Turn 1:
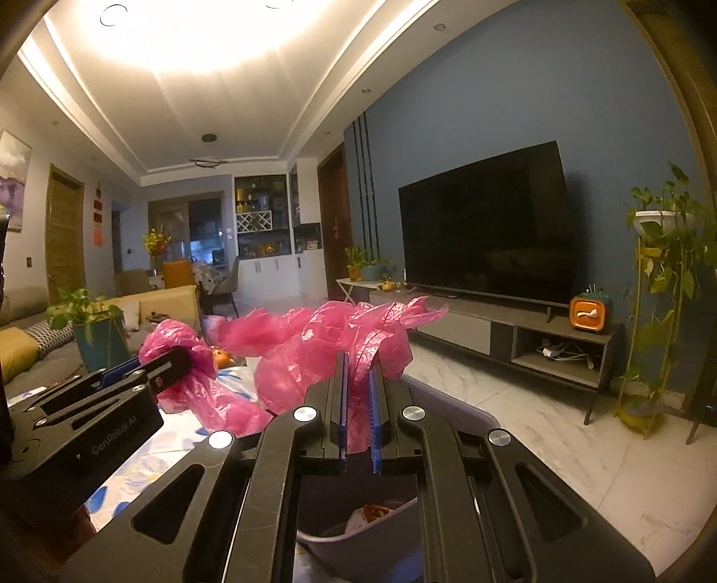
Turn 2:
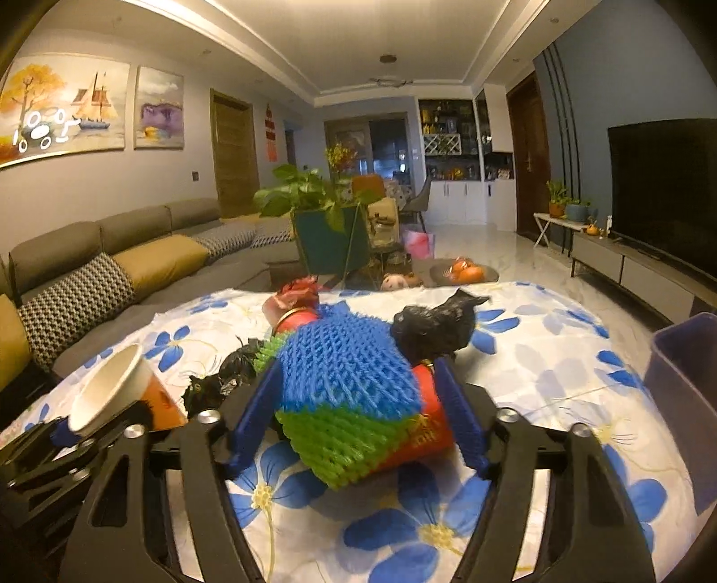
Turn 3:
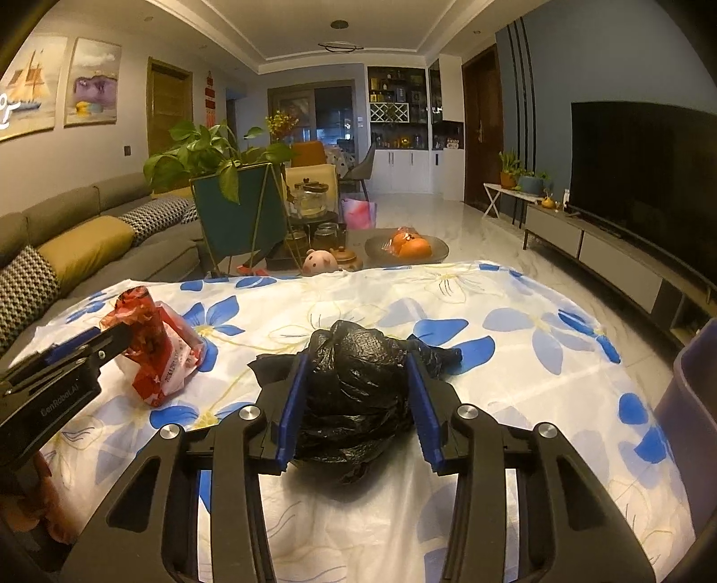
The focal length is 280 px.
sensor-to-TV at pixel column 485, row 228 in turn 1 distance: 1.51 m.
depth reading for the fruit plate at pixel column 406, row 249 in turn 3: 0.66 m.
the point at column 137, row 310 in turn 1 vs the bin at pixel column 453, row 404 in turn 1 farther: The point at column 137, row 310 in turn 1.
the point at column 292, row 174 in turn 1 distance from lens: 4.55 m.
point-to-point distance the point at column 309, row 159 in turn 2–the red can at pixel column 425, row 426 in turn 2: 5.35 m.
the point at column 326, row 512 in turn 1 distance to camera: 0.34 m.
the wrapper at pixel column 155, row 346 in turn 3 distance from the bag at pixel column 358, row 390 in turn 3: 0.14 m.
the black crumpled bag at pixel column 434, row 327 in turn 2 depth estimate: 0.20 m.
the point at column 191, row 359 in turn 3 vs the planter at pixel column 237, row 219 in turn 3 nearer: The point at column 191, row 359 in turn 3.
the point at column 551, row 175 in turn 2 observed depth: 2.44 m.
